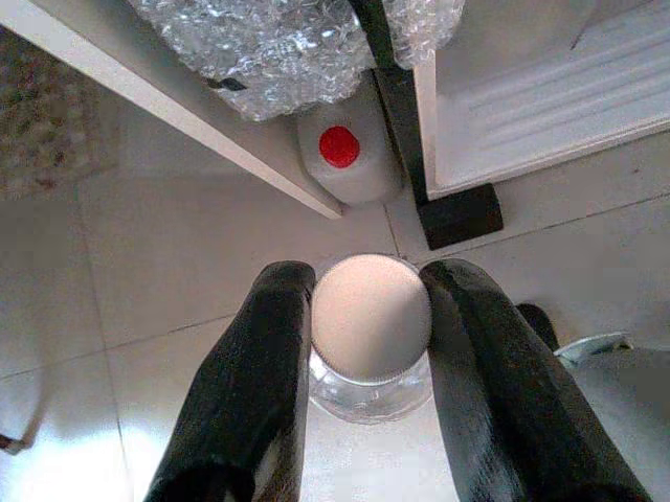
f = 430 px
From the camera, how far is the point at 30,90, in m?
0.88
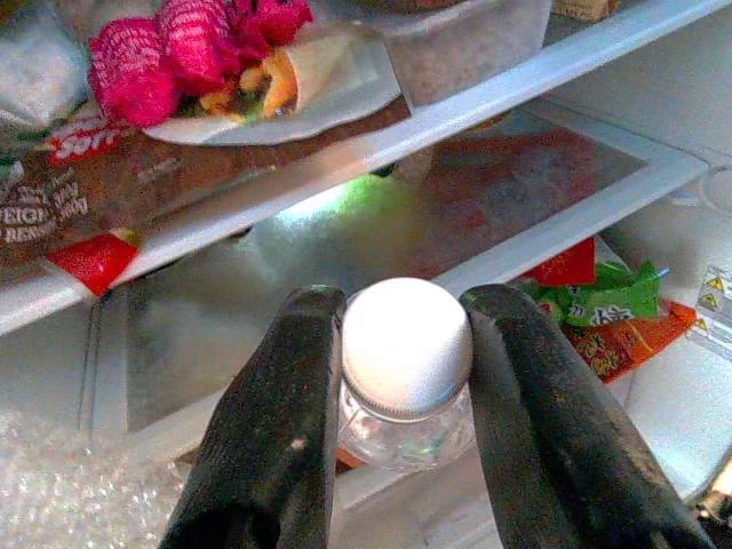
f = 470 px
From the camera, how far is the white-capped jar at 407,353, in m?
0.09
